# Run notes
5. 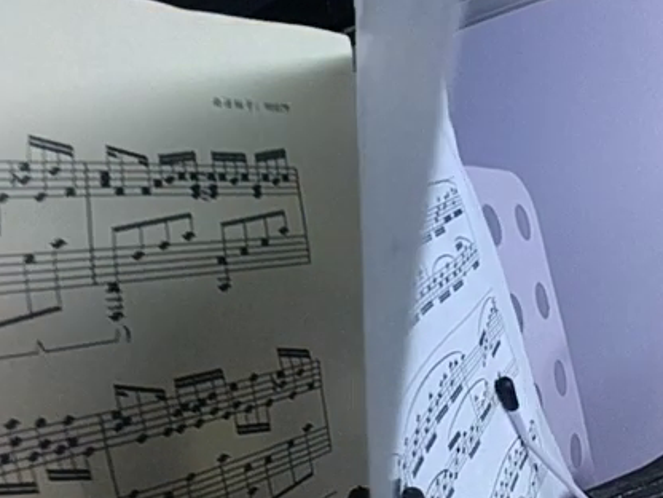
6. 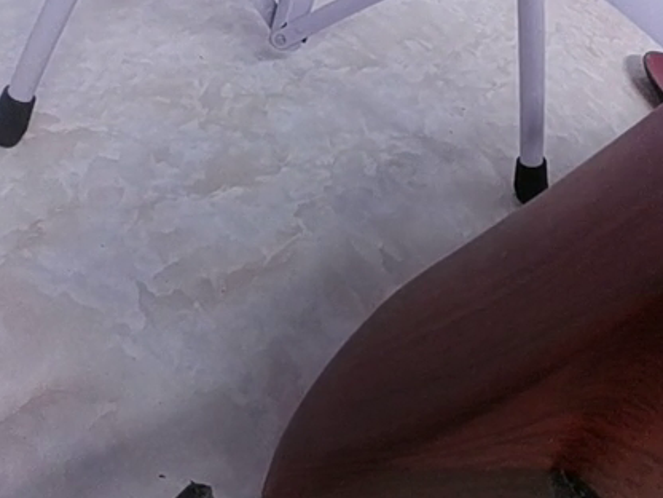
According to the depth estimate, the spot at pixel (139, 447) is 0.181 meters from the camera.
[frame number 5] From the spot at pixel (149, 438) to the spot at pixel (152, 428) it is 0.002 meters.
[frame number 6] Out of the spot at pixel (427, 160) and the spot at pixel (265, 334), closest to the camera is the spot at pixel (265, 334).
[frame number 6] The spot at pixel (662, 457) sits 0.081 meters from the camera.
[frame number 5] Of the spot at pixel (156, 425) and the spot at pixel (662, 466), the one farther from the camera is the spot at pixel (662, 466).
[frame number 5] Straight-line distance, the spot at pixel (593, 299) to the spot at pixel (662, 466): 0.478 meters.
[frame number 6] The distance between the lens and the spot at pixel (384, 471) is 0.117 meters.
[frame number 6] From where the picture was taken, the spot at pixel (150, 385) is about 0.196 meters away.
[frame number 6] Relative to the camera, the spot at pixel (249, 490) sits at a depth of 0.182 meters.
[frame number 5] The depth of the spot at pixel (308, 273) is 0.135 meters.
